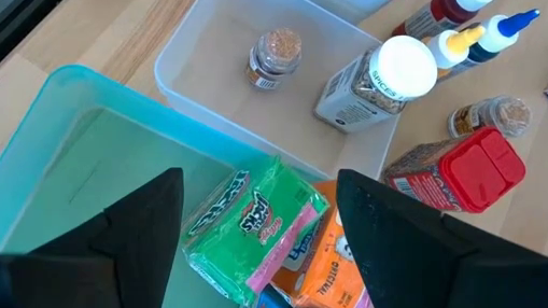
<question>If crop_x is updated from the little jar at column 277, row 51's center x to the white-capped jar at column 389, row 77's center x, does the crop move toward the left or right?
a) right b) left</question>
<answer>a)</answer>
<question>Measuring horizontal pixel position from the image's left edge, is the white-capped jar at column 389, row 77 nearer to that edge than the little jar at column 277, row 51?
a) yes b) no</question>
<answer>b)</answer>
